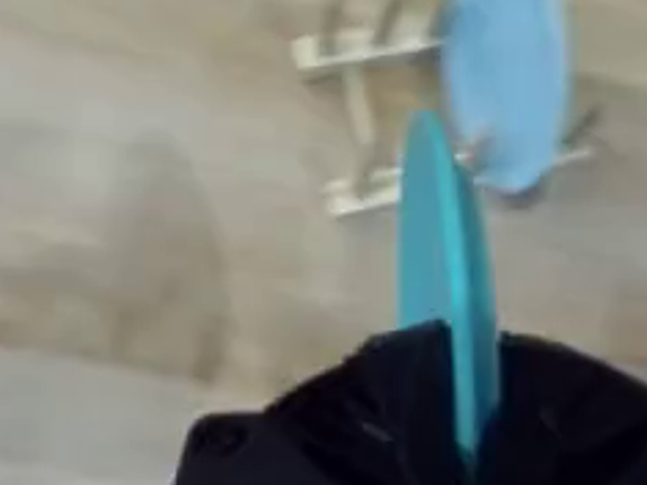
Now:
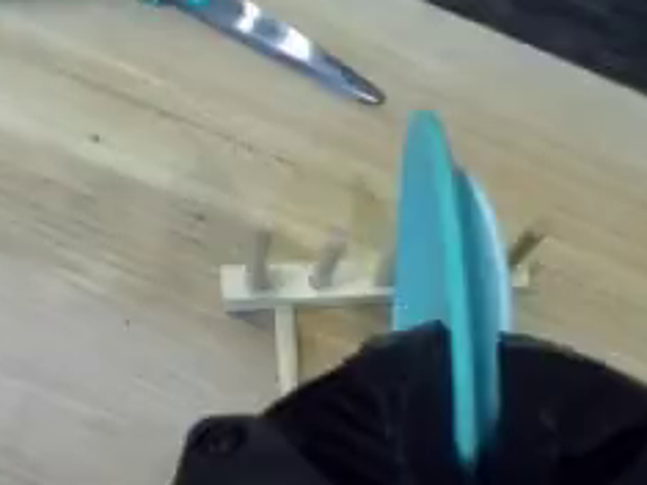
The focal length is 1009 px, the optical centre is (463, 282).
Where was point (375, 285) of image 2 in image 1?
[427, 38]
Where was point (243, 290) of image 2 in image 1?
[314, 59]
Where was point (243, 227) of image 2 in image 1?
[306, 5]
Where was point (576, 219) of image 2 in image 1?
out of view
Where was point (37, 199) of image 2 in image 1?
[123, 6]
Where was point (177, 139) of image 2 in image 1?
out of view
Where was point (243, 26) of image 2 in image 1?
out of view
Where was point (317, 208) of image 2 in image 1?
out of view
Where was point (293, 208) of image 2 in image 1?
out of view
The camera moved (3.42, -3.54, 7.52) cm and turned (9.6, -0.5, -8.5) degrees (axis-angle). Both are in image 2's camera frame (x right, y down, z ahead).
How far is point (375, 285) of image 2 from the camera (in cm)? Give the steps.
In image 1: (427, 38)
Lens distortion: small
With the camera's turn undone = (427, 38) rotated by (-9.6, 0.5, 8.5) degrees = (460, 209)
Parallax in x = 460 − 375 = 85 px
Pixels from centre = 460 − 463 = -3 px
Depth = (focal length × move right − pixels from centre × move ahead) ÷ parallax = (1009 × 3.42 − (-3) × 7.52) ÷ 85 = (3450.78 − (-22.56)) ÷ 85 = 3473.34 ÷ 85 = 40.9 cm
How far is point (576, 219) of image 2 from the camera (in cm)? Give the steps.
In image 1: out of view, so can't triangulate
Estimated depth ≈ 45.3 cm
